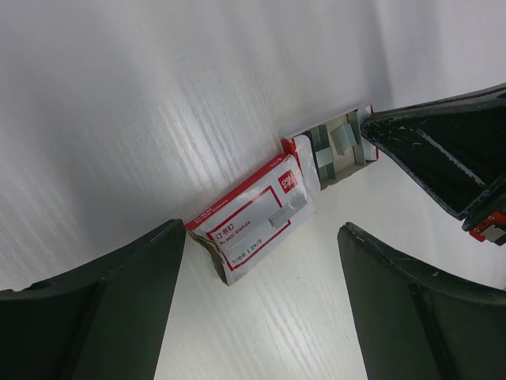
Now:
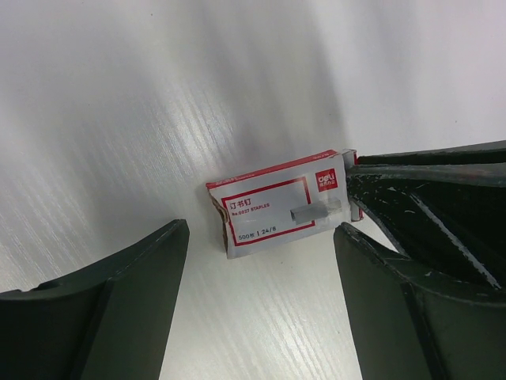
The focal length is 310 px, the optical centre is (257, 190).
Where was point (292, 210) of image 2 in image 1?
moved
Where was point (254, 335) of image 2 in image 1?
[273, 345]
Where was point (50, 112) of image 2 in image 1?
[95, 157]
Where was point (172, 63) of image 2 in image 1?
[203, 103]
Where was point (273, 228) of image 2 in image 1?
moved
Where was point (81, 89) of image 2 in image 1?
[122, 133]
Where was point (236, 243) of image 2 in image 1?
moved
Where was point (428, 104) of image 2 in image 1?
hidden
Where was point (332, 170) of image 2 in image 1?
moved
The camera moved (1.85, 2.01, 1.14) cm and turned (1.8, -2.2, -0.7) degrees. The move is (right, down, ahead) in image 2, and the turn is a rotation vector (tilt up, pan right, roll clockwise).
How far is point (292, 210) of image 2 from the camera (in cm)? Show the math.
Same point in image 1: it moved, so can't triangulate
Estimated depth ≈ 15.4 cm
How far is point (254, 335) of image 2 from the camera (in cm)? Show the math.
Same point in image 1: (273, 345)
Lens distortion: small
With the camera's turn undone = (273, 345) rotated by (-1.8, 2.2, 0.7) degrees = (283, 358)
Disparity in x = 283 − 254 = 29 px
Pixels from centre = 283 − 257 = 26 px
Depth = (focal length × move right − pixels from centre × move ahead) / disparity = (310 × 1.85 − 26 × 1.14) / 29 = (573.5 − 29.64) / 29 = 543.86 / 29 = 18.8 cm
